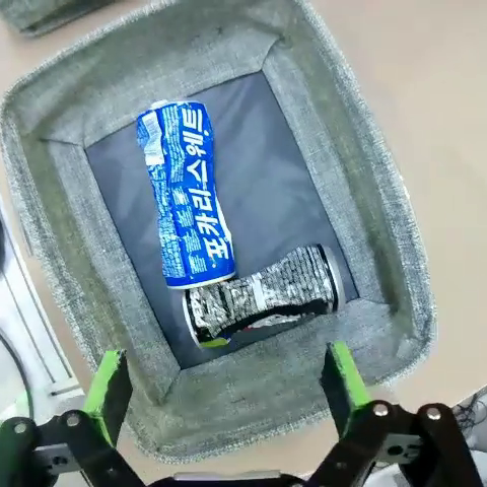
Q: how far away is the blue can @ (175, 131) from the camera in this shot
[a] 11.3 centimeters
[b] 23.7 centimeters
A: b
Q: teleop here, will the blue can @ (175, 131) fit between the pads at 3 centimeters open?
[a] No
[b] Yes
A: a
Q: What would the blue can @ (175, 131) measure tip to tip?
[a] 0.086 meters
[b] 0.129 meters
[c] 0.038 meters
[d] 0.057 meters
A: b
